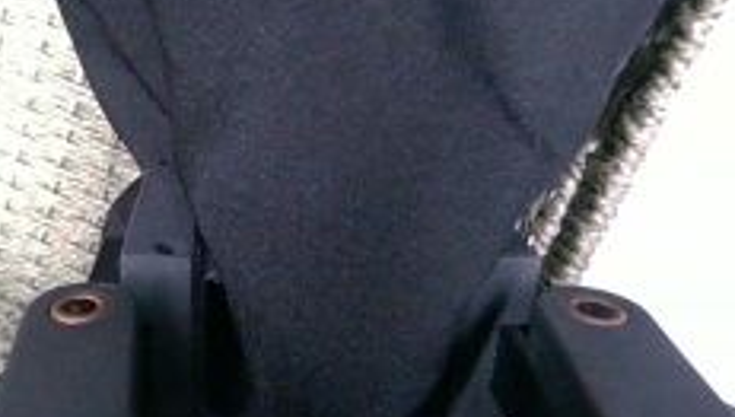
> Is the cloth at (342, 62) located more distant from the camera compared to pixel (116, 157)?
no
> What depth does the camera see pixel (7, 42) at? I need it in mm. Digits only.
290
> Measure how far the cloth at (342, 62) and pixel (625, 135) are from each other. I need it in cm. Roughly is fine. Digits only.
12
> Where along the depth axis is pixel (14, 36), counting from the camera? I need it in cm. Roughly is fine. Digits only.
29
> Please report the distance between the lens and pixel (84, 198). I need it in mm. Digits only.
305
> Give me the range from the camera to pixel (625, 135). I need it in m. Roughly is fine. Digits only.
0.18
